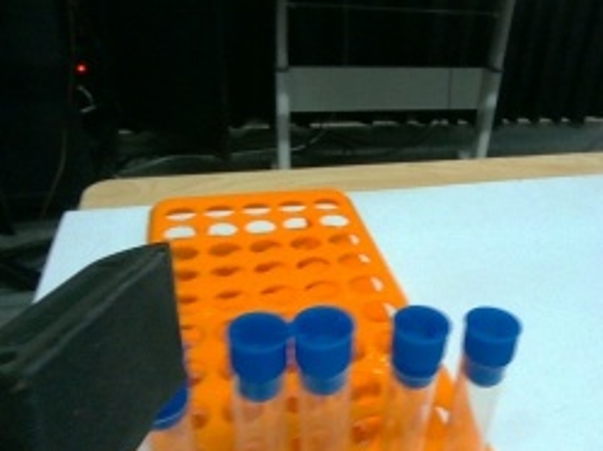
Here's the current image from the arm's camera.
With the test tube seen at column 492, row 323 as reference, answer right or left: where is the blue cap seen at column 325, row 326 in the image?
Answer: left
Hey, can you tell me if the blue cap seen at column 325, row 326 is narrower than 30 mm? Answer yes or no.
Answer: Yes.
